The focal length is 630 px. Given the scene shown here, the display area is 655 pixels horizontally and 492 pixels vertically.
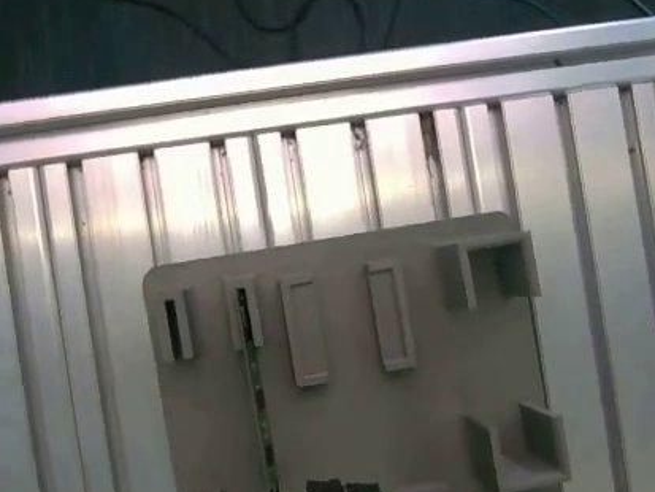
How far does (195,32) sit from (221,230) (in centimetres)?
93.4

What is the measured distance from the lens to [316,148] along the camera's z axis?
0.356 meters

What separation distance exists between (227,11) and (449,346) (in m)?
1.005

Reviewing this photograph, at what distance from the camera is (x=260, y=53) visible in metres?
1.183

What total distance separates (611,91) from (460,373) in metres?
0.187

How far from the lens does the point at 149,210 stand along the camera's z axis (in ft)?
1.140

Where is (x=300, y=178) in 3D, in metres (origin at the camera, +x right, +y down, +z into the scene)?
(-0.015, -0.038, 0.356)

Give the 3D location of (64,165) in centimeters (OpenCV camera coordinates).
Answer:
(-14.5, -4.4, 34.2)

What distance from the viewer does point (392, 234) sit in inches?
13.73

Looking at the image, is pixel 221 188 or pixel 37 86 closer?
pixel 221 188

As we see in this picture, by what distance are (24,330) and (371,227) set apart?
0.200m

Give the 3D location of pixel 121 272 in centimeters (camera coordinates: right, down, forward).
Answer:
(-11.3, 1.4, 34.0)

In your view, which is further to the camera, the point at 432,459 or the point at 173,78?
the point at 173,78

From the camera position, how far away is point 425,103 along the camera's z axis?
0.363 meters

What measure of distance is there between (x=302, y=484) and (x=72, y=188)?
20.5cm

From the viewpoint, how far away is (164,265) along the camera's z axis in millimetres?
336

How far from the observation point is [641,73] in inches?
14.82

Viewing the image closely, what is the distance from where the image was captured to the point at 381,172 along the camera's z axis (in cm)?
35.8

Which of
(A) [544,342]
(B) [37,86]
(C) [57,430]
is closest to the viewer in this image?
(C) [57,430]

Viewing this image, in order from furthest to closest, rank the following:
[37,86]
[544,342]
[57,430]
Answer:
[37,86], [544,342], [57,430]

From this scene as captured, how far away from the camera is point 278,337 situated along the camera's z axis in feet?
1.104

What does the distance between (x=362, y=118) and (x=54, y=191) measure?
17.6 centimetres

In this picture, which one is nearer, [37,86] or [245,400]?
[245,400]
